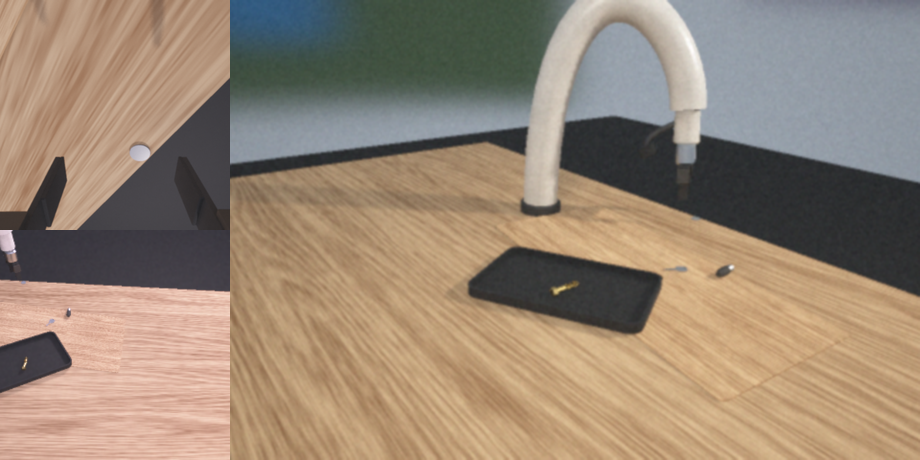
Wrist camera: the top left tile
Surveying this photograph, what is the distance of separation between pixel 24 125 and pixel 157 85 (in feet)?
0.415

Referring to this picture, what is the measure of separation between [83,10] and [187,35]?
0.232 feet

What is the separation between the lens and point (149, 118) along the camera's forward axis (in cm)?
14.7

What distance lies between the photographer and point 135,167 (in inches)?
6.91

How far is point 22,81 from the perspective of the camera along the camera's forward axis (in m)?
0.145

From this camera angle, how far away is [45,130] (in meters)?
0.166

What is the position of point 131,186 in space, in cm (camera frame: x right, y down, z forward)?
(13.7, 56.6, 138.1)

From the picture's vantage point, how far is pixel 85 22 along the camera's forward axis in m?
0.118

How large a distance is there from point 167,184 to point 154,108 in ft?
4.441

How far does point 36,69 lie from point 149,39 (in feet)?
0.291

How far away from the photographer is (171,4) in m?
0.107

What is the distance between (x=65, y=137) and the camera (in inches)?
6.60

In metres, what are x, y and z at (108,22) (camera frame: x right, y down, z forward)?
(-0.004, -0.062, 0.117)

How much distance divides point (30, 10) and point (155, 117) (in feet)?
0.390

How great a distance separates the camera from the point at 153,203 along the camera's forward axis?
145.0 centimetres

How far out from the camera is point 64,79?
5.51 inches

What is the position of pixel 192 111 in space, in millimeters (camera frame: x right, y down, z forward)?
(63, -3, 139)
